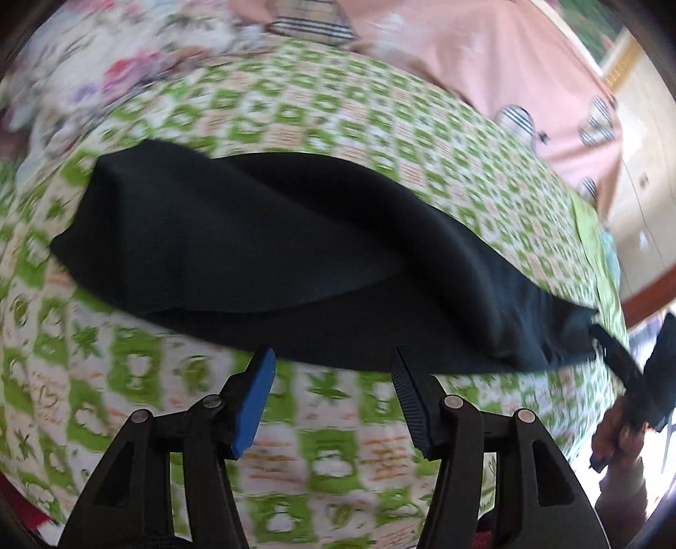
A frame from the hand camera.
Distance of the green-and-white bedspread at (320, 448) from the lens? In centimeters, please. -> Somewhere near 13.4 cm.
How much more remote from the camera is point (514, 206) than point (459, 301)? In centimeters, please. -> Estimated 20.4 cm.
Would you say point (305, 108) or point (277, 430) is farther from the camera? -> Point (305, 108), I'd say.
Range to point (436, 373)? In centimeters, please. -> I'd estimate 18.4 cm.
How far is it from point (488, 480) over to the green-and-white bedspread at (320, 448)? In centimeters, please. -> Straight line: 16.3 cm.
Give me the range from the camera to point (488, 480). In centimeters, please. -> It's about 14.8 cm away.
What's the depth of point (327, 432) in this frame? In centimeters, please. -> Estimated at 14.1 cm.
